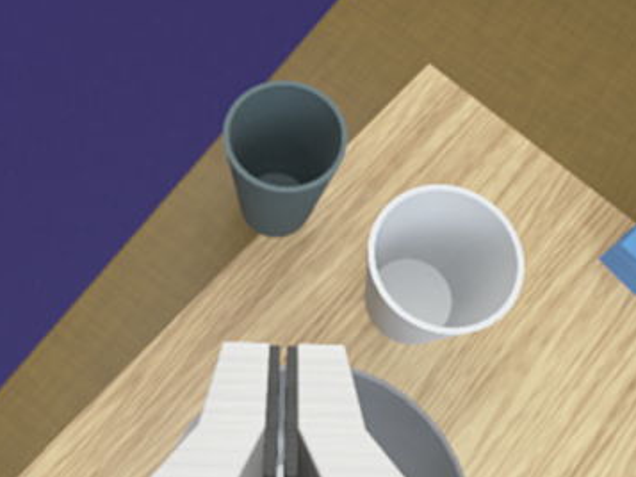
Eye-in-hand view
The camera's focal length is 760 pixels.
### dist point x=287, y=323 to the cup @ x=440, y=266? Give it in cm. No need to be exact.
11

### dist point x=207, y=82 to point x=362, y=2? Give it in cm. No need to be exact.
93

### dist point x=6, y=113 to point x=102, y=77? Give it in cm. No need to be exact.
19

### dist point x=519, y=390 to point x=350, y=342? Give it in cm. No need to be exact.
11

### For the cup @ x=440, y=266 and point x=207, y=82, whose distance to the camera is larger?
point x=207, y=82

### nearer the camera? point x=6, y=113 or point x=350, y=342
point x=350, y=342

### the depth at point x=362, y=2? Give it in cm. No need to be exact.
58

